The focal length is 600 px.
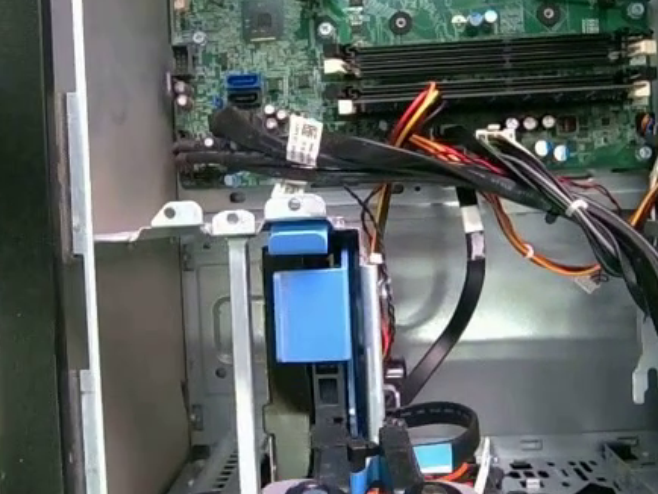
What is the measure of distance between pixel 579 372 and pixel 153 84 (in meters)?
0.266

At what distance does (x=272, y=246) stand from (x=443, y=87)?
0.167 meters

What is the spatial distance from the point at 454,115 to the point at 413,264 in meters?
0.081

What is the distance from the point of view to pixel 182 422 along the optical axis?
31.4cm

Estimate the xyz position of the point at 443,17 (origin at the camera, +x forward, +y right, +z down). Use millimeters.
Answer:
(302, 59, -118)

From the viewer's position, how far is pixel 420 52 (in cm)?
29.6

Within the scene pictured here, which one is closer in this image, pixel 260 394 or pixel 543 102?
pixel 260 394

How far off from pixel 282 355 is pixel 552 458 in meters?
0.212

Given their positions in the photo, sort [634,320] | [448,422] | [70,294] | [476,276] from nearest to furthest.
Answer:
1. [70,294]
2. [448,422]
3. [476,276]
4. [634,320]

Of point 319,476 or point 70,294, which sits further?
point 70,294

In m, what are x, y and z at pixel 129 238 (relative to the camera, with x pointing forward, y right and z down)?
(0.174, -0.058, -0.003)

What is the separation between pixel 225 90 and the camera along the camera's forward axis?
0.309m

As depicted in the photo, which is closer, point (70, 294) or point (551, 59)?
point (70, 294)

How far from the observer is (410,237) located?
32.5cm

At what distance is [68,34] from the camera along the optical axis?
16.0 centimetres

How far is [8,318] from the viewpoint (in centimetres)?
16.0

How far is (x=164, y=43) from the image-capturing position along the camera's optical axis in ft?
0.994

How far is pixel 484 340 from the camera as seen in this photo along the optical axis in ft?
1.073

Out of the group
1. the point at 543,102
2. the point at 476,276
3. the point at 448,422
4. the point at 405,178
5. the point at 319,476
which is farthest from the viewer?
the point at 543,102

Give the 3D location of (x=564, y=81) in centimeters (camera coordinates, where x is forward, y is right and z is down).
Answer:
(29.2, 11.6, -8.2)

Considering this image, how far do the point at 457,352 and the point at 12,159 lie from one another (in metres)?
0.243

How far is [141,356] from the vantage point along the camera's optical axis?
260 mm

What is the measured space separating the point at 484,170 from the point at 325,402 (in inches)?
4.86
